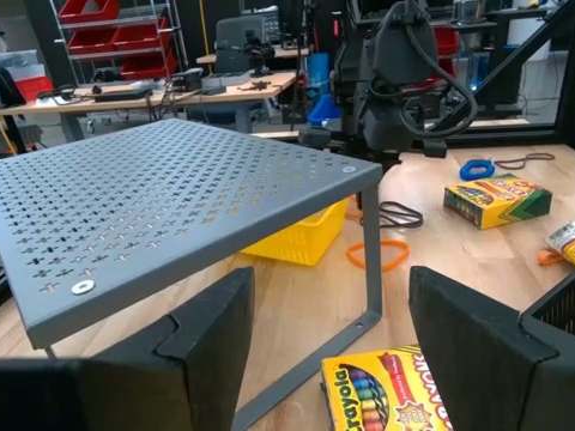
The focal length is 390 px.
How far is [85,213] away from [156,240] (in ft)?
0.224

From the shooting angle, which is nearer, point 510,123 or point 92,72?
point 510,123

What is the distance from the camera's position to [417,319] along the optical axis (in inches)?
3.84

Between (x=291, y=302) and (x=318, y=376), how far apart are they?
0.088 meters

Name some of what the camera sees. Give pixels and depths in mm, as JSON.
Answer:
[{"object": "grey perforated shelf", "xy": [163, 205], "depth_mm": 238}, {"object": "crayon box", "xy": [385, 389], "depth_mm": 237}]

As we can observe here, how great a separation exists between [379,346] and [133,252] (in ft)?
0.652

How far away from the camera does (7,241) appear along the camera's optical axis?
0.702ft

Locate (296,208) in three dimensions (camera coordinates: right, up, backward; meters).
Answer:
(0.005, 0.004, -0.218)

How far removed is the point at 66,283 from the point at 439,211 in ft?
1.395

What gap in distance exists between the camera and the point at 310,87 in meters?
2.770

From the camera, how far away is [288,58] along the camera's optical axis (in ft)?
11.160

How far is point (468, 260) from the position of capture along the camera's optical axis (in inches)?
15.14

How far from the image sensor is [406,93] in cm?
40.7

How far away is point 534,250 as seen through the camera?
1.269ft

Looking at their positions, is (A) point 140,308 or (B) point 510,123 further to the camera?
(B) point 510,123

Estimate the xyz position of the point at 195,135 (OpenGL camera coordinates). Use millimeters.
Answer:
(-89, 78, -381)

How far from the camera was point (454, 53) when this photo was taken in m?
3.367

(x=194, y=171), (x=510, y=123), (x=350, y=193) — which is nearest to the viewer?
(x=350, y=193)
